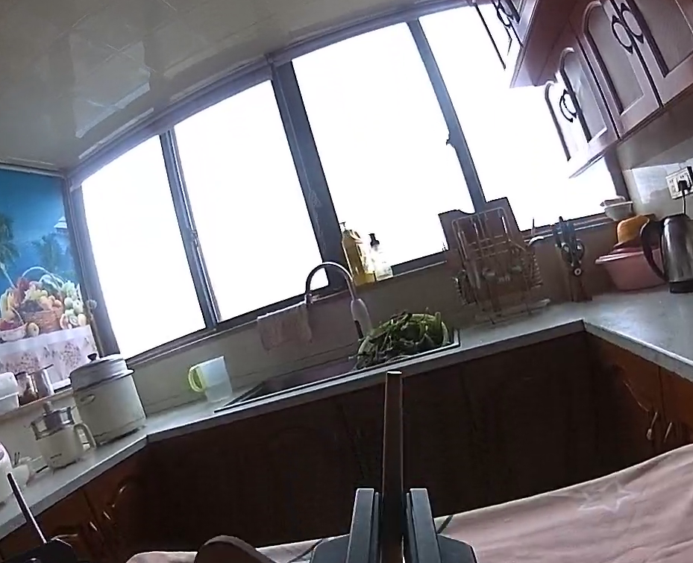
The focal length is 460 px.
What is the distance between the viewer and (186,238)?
2.19 m

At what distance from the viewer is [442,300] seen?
171.1 centimetres

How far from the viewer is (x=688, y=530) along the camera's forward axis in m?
0.26

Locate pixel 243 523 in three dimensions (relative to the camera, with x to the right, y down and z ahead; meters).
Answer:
(-0.354, 0.770, 1.326)

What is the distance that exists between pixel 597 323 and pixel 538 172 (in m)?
1.06

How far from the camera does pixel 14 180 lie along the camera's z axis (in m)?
1.89

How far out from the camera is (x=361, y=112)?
204.0 centimetres

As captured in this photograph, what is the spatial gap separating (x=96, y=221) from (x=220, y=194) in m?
0.81

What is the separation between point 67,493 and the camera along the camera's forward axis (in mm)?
1004

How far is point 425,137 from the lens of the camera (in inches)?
77.77

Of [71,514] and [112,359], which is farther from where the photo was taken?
[112,359]

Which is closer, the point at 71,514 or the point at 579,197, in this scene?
the point at 71,514

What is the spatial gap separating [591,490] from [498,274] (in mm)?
1180

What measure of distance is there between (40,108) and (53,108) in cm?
7.1

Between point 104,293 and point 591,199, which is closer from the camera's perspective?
point 591,199

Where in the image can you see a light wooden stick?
(393,431)

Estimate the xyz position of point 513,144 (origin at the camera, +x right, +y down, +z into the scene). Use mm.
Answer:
(713, -637, 1887)

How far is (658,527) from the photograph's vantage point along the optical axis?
0.928ft
